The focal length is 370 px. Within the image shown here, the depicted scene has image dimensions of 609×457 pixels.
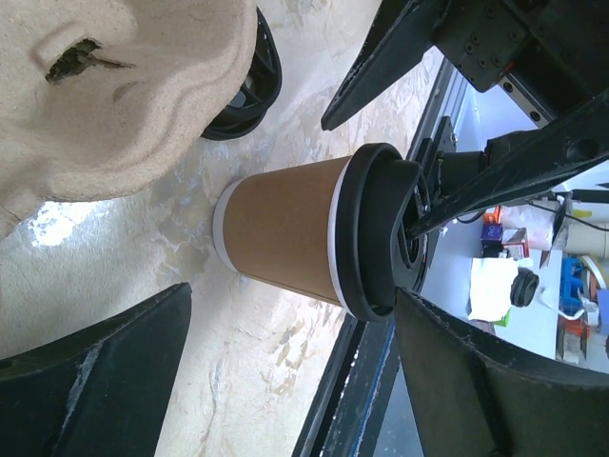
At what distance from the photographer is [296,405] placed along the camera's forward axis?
0.991 feet

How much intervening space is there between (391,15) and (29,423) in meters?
0.181

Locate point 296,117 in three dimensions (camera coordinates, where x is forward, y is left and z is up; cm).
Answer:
(28.0, 1.1, 8.6)

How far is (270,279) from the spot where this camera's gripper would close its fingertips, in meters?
0.056

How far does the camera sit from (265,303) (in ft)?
0.866

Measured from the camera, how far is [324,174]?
17.6cm

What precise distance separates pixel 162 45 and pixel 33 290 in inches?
4.24

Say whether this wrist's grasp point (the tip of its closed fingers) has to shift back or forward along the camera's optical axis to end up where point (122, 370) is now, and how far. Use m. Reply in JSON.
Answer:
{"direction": "back", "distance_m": 0.055}

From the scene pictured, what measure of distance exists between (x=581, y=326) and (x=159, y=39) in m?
2.981

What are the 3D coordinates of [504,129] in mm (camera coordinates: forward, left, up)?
(767, -405, 214)

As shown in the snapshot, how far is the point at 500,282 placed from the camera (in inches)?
31.36

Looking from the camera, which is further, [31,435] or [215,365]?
[215,365]

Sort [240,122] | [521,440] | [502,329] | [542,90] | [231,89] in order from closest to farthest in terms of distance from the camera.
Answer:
1. [521,440]
2. [231,89]
3. [542,90]
4. [240,122]
5. [502,329]

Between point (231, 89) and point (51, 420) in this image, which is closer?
point (51, 420)

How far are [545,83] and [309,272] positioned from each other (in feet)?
0.476

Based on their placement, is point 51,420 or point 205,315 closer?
point 51,420

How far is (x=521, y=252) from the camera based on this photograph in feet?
2.730

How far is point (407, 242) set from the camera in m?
0.181

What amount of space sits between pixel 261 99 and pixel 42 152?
0.477 feet

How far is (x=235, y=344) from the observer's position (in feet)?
0.789

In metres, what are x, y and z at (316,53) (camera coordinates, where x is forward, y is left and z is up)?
(0.296, -0.004, 0.142)

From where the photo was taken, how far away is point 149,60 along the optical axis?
11.2 centimetres

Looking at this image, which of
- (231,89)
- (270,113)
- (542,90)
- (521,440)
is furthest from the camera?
(270,113)

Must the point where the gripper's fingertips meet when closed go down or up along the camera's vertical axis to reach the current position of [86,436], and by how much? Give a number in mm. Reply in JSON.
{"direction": "down", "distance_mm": 19}

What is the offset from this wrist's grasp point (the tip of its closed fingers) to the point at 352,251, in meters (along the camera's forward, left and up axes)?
(0.006, -0.026, 0.016)

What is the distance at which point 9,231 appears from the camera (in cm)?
7.9

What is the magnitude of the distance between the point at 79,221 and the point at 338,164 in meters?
0.118
